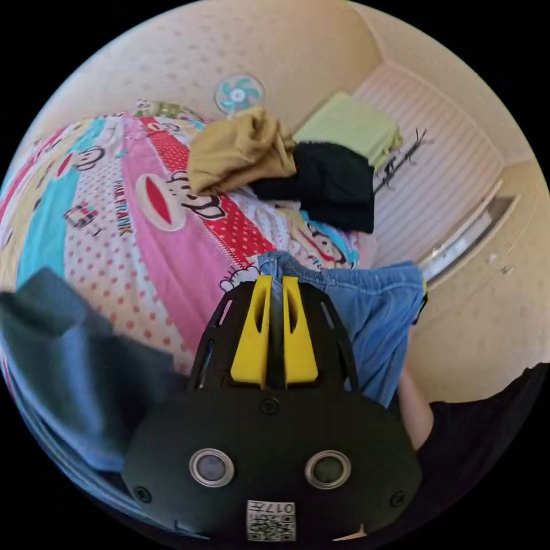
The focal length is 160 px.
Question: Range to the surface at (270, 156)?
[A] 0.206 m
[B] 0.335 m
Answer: [B] 0.335 m

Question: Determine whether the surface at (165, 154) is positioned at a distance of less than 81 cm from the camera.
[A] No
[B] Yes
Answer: [B] Yes

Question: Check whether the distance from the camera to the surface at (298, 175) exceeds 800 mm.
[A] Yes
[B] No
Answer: [B] No

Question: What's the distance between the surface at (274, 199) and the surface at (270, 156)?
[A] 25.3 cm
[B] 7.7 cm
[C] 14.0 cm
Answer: [C] 14.0 cm

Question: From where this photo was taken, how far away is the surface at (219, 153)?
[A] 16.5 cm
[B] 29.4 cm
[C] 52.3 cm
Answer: [B] 29.4 cm

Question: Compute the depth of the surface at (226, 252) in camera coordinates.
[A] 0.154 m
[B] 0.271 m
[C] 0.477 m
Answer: [B] 0.271 m

